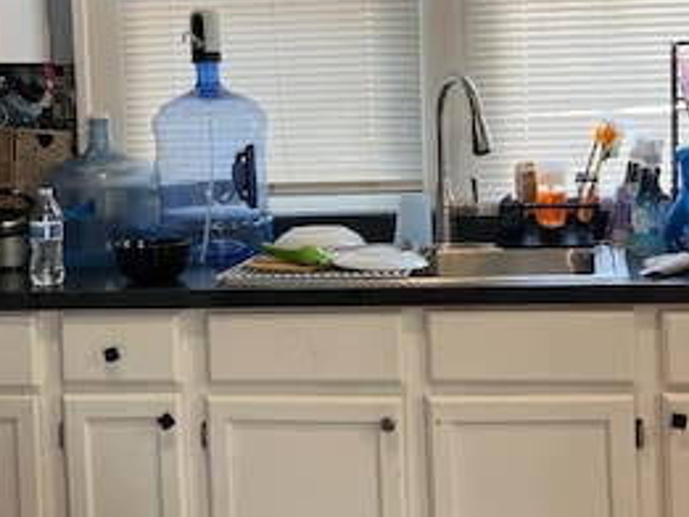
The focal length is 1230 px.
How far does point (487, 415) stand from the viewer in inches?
91.7

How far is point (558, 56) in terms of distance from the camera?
2.86 m

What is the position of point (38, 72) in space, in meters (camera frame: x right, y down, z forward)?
(-0.75, -0.46, 3.04)

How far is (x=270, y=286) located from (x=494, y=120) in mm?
821

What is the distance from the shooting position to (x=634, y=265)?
2.47 meters

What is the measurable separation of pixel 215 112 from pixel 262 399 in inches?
33.3

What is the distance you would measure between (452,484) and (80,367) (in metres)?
0.76

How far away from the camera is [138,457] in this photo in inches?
97.2

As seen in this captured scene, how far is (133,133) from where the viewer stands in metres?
3.06

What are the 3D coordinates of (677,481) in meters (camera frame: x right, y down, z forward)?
(0.61, 0.41, 2.29)

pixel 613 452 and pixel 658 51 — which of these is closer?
pixel 613 452

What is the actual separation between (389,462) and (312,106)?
3.20 feet

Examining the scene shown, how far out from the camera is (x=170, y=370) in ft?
7.96

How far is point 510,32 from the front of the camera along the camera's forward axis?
113 inches

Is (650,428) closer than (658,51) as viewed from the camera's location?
Yes

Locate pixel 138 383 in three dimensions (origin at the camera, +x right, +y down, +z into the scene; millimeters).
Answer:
(-398, 240, 2448)

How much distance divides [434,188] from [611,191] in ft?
1.36

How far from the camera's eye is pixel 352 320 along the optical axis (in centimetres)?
235

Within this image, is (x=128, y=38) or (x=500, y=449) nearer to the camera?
(x=500, y=449)

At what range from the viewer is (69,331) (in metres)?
2.45

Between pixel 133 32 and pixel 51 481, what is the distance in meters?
1.12
